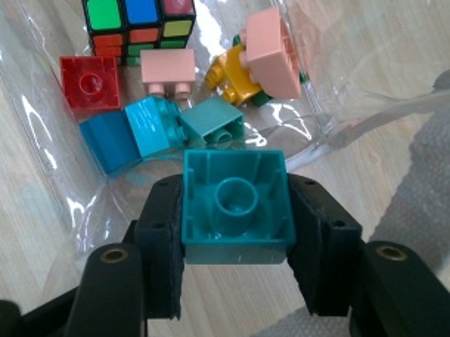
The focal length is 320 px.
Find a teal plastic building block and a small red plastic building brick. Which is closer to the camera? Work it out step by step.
Teal plastic building block: at (236, 216), depth ≈ 9.1 cm
Small red plastic building brick: at (89, 71), depth ≈ 18.8 cm
Compare the depths: 9.1 < 18.8
Answer: teal plastic building block
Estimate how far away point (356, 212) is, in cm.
25.2
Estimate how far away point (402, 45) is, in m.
0.266
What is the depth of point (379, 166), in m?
0.258
